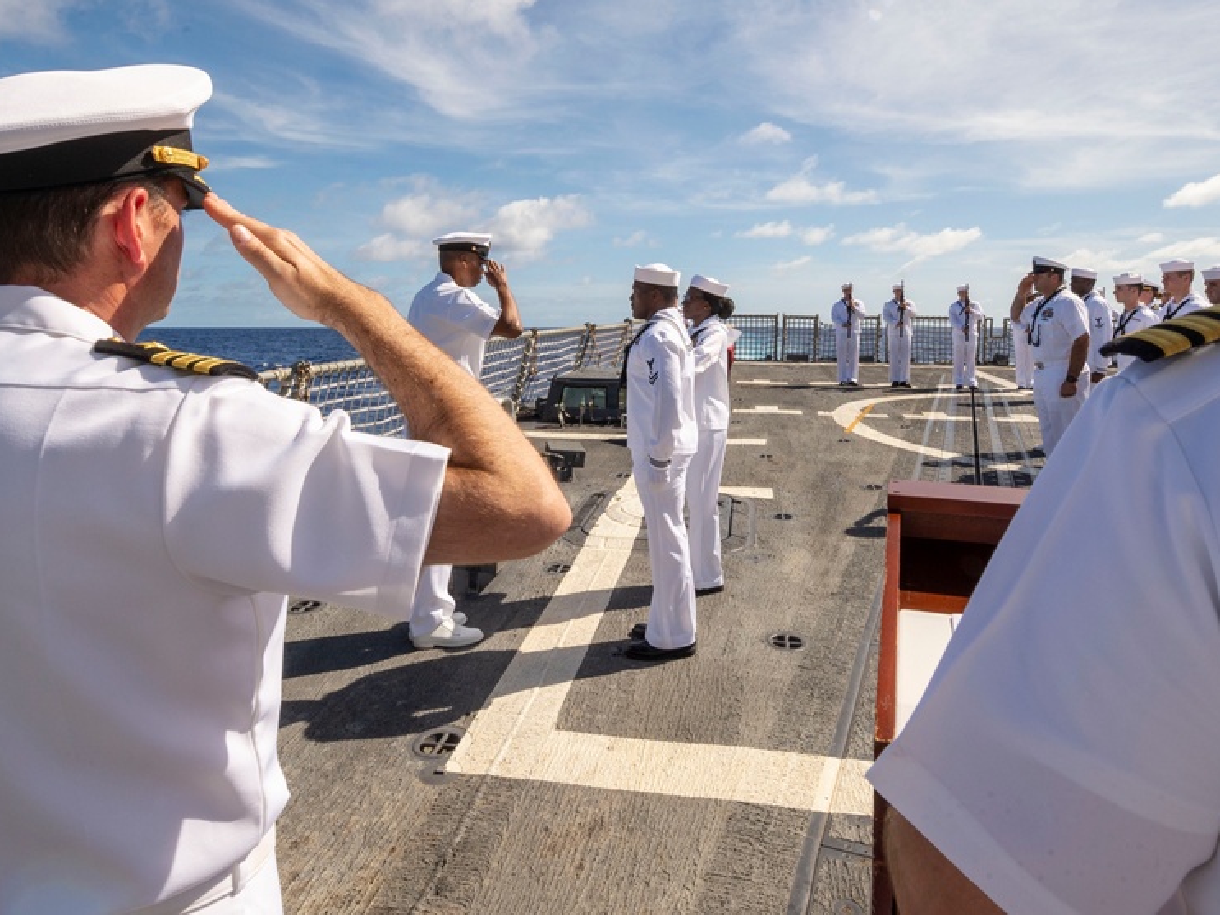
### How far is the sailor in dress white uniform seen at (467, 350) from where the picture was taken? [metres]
4.70

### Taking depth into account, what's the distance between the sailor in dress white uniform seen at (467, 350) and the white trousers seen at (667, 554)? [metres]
1.42

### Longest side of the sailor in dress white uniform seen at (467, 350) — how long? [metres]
1.98

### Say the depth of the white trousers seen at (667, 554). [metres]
4.18

